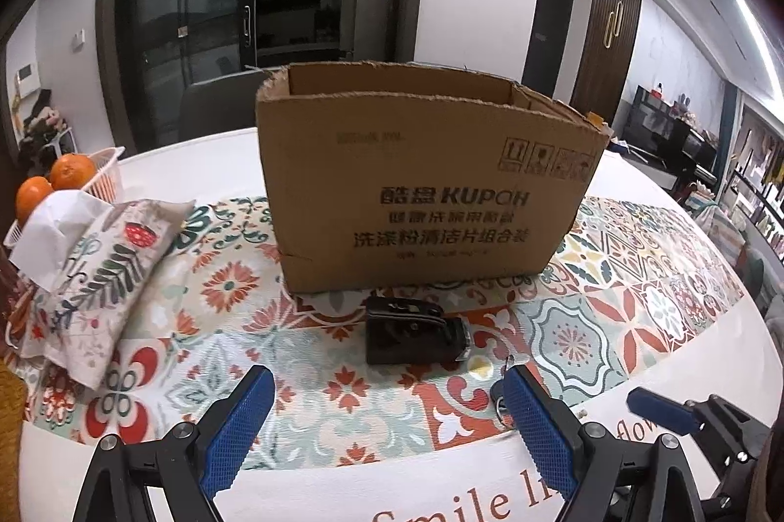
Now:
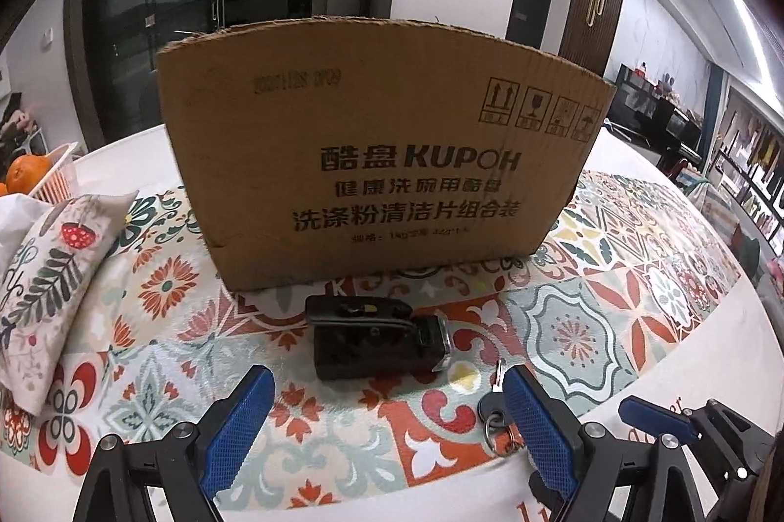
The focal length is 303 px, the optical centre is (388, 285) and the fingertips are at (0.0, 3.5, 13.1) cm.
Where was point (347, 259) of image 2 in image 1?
[390, 271]
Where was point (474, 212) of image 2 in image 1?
[491, 238]
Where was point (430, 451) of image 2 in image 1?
[453, 423]
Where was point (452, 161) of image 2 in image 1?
[477, 199]
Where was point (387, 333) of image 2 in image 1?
[425, 328]
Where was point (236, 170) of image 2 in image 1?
[316, 200]
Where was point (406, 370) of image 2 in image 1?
[435, 359]
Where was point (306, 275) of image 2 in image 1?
[356, 283]
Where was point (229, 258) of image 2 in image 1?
[298, 265]
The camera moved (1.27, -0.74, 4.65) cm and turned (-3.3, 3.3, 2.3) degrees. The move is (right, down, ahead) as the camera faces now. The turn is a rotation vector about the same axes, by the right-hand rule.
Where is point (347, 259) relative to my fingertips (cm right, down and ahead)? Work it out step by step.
Match in image 1: (390, 271)
Lens distortion: small
With the camera's turn undone = (390, 271) rotated by (3.3, -3.3, -2.3) degrees = (372, 254)
Disparity in x = 372 − 347 = 25 px
Pixels from centre = 372 − 388 = -16 px
Depth = (focal length × move right − pixels from centre × move ahead) ÷ disparity = (303 × 1.27 − (-16) × 4.65) ÷ 25 = (384.81 − (-74.4)) ÷ 25 = 459.21 ÷ 25 = 18.4 cm
Right of the camera = (x − centre x) × depth ÷ focal length = (347 − 388) × 18.4 ÷ 303 = -2.5 cm
Down from the camera = (y − centre y) × depth ÷ focal length = (259 − 285) × 18.4 ÷ 303 = -1.6 cm
Offset = (right, down, depth) − fingertips = (-2.5, -1.6, 18.4) − (0.0, 3.5, 13.1) = (-2.5, -5.1, 5.3) cm
Between the fingers? no
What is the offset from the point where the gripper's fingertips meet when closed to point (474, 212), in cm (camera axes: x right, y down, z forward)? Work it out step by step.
Match in image 1: (491, 238)
Lens distortion: small
With the camera's turn undone = (491, 238) rotated by (3.3, -3.3, -2.3) degrees = (471, 217)
Disparity in y = 217 − 212 = 5 px, too small to triangulate
Estimated depth ≈ 16.9 cm
Right of the camera ≈ 5.0 cm
Down from the camera ≈ -4.3 cm
Offset = (right, down, depth) − fingertips = (5.0, -4.3, 16.9) − (0.0, 3.5, 13.1) = (5.0, -7.8, 3.8) cm
Between the fingers? no
